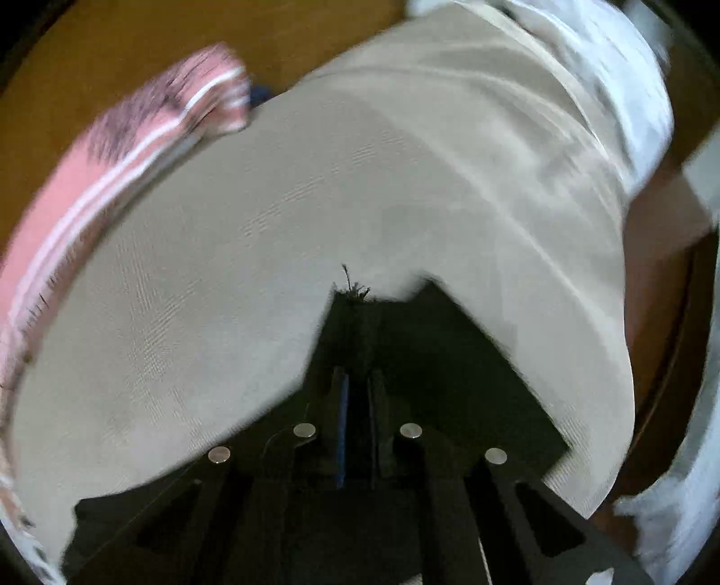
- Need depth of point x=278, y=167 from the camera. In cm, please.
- 24.1 cm.
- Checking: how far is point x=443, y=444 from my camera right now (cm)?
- 7.1 cm.
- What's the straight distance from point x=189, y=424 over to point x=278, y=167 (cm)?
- 24.6 cm.
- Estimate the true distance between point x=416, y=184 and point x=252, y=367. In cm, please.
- 20.4 cm.
